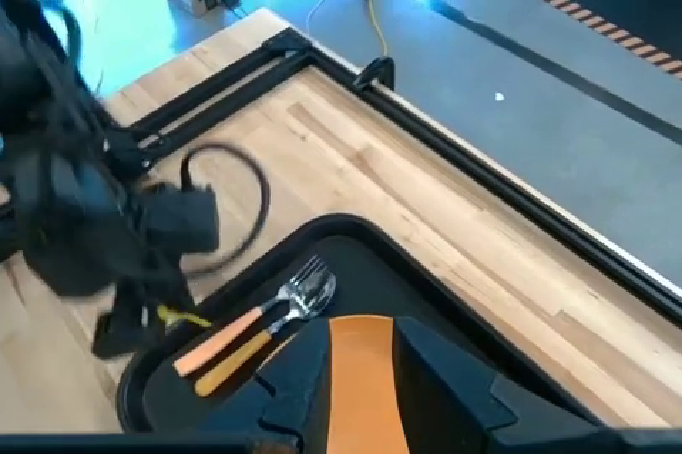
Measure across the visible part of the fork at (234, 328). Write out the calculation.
Actual size ~ 20.9 cm
Endpoints: (176, 372), (323, 261)
Apparent size = sqrt((323 - 176)**2 + (372 - 261)**2) = 184 px
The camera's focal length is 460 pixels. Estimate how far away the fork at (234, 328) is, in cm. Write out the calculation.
Distance = focal length * actual size / apparent size = 460 * 20.9 / 184 = 52.2 cm
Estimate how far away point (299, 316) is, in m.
0.53
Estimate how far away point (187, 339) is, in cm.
52.7
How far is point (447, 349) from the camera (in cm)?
8.6
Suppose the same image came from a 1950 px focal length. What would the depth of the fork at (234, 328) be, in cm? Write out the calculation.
Distance = focal length * actual size / apparent size = 1950 * 20.9 / 184 = 221.5 cm
